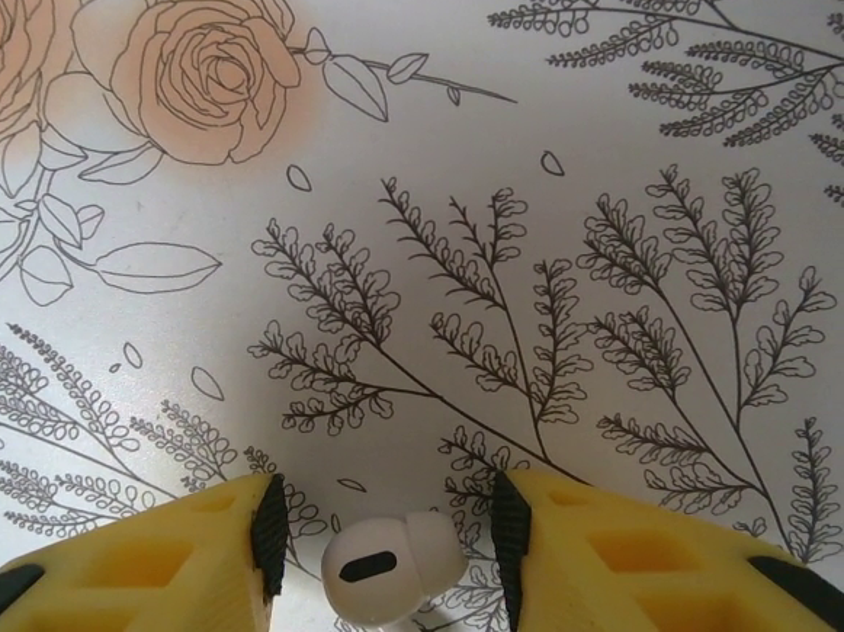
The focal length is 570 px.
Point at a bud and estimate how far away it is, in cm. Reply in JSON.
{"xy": [385, 561], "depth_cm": 8.4}
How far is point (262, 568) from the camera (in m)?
0.078
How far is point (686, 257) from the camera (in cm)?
8.4
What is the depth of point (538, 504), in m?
0.076
